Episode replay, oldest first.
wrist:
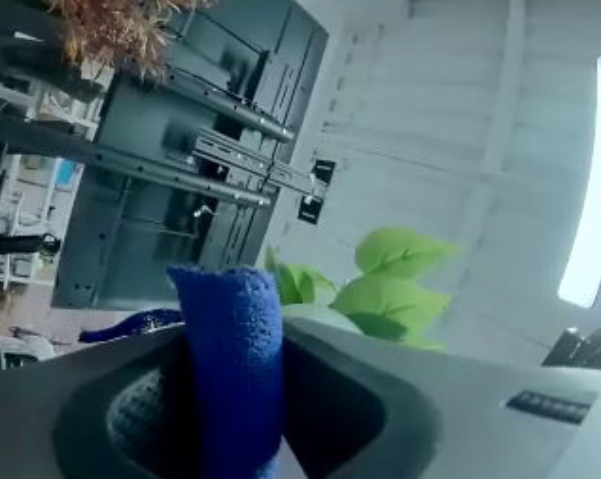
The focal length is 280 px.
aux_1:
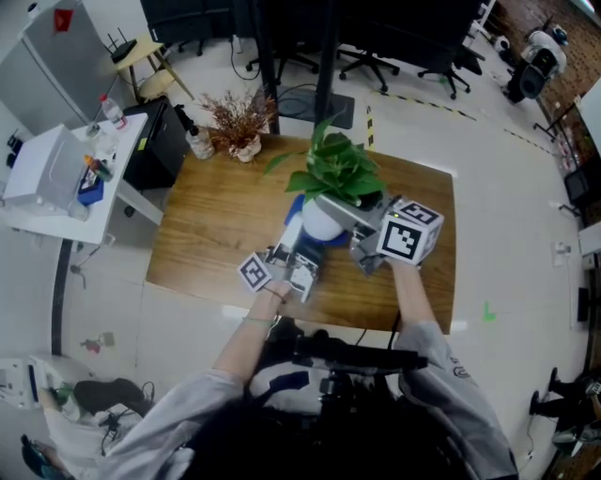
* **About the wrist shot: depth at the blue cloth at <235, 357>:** 0.08 m
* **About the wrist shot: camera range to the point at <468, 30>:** 1.82 m
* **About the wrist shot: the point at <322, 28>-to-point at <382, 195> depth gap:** 1.26 m
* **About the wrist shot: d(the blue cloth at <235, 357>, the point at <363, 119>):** 2.61 m
